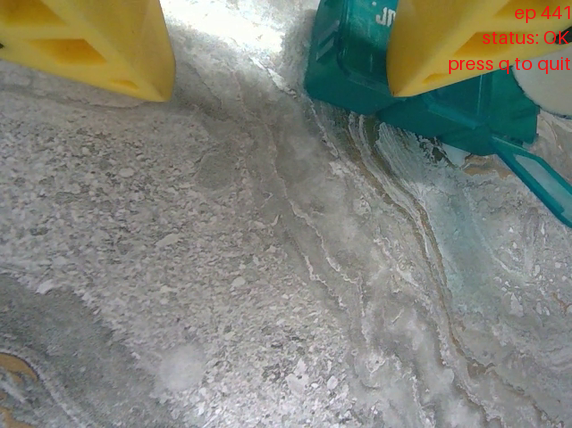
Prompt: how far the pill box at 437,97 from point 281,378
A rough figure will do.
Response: 10 centimeters

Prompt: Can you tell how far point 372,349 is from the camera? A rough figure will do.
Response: 12 centimeters

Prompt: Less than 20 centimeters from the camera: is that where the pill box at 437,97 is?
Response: yes

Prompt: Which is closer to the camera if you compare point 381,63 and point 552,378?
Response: point 381,63

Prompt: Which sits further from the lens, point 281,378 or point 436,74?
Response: point 281,378

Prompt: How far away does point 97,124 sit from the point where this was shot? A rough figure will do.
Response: 9 centimeters

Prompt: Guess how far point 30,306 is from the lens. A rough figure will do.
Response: 8 centimeters

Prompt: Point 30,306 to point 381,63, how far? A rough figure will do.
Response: 11 centimeters

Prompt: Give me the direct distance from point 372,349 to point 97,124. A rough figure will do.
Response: 11 centimeters

